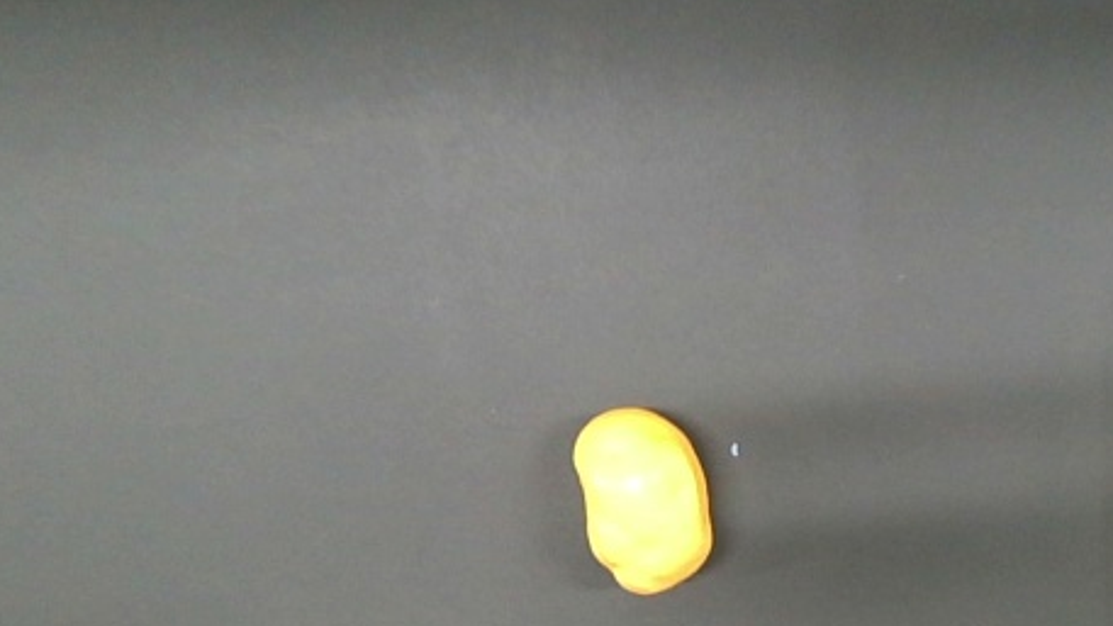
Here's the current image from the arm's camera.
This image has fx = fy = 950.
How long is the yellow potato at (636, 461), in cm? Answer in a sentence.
End to end, the yellow potato at (636, 461) spans about 9.2 cm.
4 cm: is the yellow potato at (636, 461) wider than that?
Yes.
